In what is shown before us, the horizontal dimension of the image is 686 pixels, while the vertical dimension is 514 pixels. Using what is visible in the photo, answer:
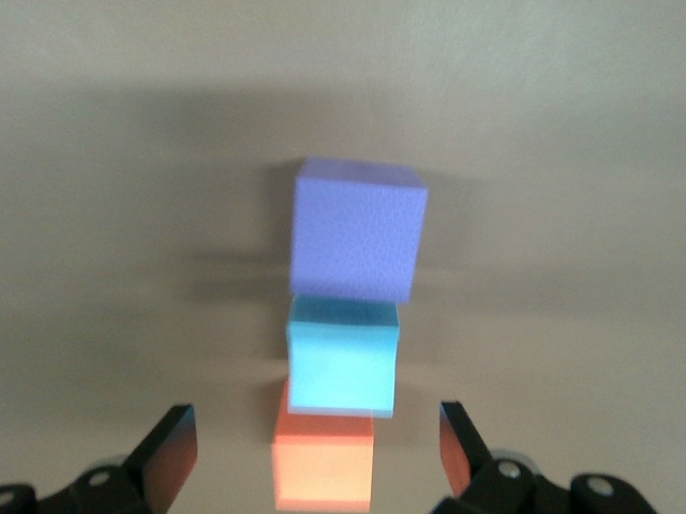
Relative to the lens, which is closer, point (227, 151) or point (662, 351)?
point (227, 151)

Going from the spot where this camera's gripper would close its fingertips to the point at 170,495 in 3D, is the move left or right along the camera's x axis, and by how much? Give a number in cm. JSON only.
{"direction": "left", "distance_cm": 4.3}

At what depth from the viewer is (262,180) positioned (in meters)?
0.252

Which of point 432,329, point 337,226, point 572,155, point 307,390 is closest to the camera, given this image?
point 337,226

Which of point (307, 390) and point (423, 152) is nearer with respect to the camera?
point (307, 390)

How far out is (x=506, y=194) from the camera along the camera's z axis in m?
0.254

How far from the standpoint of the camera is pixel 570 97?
0.231 m

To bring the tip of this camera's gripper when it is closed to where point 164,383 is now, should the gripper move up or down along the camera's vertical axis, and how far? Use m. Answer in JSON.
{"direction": "down", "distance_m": 0.036}

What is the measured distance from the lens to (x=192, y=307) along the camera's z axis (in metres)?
0.289

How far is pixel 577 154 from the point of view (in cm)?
24.4

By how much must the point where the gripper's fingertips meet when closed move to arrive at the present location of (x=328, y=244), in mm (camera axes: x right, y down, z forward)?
(2, -67, 40)

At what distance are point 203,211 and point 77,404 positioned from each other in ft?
0.660

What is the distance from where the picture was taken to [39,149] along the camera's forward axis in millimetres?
246

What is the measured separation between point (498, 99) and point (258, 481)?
0.350 meters

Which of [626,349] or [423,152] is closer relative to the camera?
[423,152]

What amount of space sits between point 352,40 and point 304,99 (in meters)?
0.040

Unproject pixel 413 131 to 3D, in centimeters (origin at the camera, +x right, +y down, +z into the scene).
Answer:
(3.9, -7.4, 24.0)

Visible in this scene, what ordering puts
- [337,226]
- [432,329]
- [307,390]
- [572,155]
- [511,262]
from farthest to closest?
[432,329]
[511,262]
[572,155]
[307,390]
[337,226]

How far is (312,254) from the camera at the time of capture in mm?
206

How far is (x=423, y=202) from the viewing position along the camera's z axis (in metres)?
0.196

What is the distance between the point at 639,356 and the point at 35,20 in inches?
17.17

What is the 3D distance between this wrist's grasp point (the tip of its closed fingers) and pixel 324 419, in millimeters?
116

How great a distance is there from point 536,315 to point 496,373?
54mm

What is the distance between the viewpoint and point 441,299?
0.932ft

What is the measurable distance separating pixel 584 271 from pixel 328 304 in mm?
176

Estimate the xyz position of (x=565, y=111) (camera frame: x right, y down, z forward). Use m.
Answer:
(0.125, -0.084, 0.234)

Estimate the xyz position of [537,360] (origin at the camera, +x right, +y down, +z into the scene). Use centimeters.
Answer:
(14.1, 7.5, 30.4)
